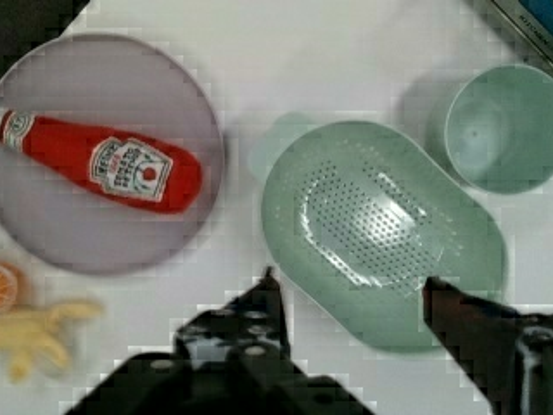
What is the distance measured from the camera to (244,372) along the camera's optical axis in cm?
10.2

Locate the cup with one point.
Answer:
(505,125)

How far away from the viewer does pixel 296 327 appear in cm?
58.1

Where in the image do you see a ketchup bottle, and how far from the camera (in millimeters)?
(94, 159), 505 millimeters

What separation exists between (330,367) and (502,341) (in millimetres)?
469

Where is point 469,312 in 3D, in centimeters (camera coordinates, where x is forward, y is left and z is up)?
(15.5, -5.5, -3.0)

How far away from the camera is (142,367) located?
0.102 m

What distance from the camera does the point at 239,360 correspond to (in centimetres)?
10.6

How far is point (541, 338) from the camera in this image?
12.3 cm

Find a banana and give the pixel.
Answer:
[30, 332]

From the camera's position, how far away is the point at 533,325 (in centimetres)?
12.9

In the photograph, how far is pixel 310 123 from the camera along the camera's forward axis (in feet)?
1.890

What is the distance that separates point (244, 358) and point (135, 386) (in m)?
0.022

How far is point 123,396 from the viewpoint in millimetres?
93

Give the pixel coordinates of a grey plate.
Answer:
(104, 225)

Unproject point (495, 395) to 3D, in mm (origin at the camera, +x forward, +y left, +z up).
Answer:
(141, -56, -48)

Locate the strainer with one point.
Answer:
(381, 225)
